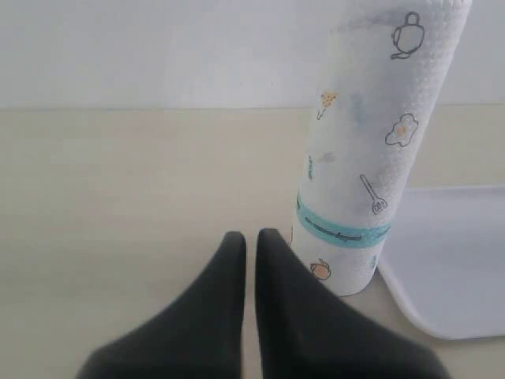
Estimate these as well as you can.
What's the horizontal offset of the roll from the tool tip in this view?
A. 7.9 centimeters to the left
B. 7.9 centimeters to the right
B.

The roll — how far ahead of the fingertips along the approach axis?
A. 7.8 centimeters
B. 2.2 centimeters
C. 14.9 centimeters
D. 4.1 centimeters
C.

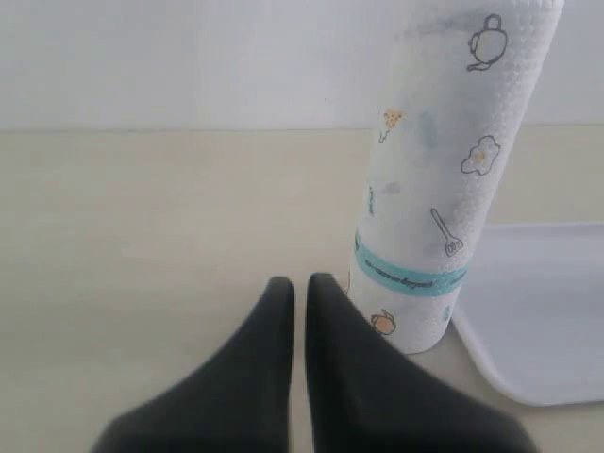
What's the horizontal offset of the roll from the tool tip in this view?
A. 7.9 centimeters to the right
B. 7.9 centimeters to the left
A.

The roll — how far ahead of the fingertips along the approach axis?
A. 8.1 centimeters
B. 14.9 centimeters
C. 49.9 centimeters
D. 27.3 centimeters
B.

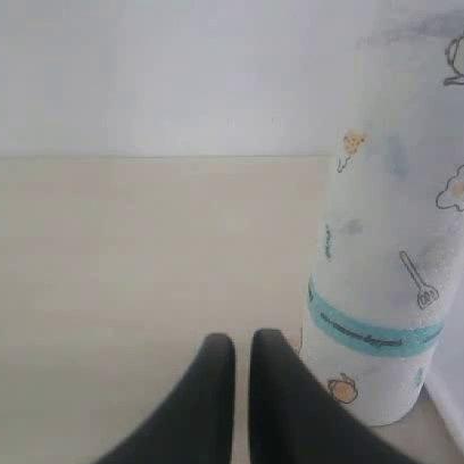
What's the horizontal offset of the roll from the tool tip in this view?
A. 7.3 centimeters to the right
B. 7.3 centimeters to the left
A.

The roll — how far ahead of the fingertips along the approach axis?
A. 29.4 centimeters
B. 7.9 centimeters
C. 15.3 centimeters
C.

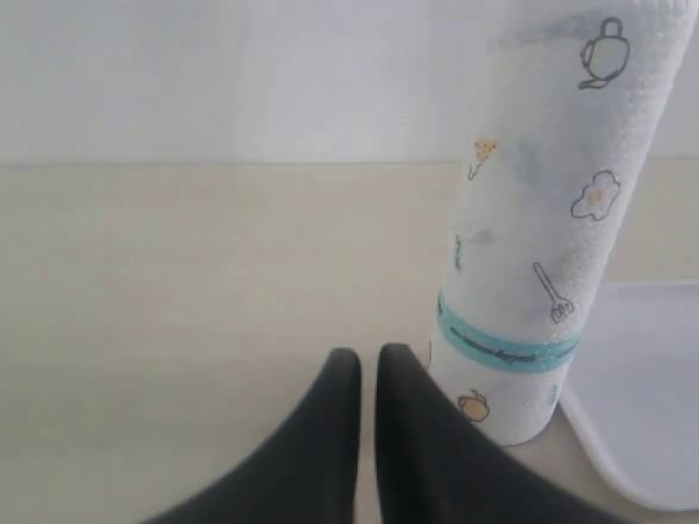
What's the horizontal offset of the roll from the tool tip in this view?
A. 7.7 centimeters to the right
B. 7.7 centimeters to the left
A.

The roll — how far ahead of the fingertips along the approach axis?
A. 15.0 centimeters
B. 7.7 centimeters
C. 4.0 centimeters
A.

